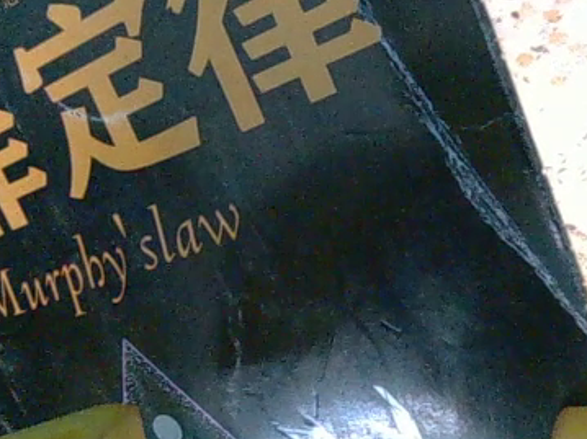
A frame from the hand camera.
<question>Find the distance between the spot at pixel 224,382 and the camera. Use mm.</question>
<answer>It's roughly 107 mm from the lens.</answer>
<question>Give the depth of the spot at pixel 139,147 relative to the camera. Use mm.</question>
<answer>Depth: 100 mm.</answer>
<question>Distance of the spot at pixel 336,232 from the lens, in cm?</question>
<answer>Somewhere near 9.4 cm.</answer>
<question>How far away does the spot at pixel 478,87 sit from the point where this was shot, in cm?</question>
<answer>Roughly 8.5 cm.</answer>
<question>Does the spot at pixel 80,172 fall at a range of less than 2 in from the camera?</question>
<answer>no</answer>
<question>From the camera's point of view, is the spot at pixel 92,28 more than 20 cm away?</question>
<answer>no</answer>
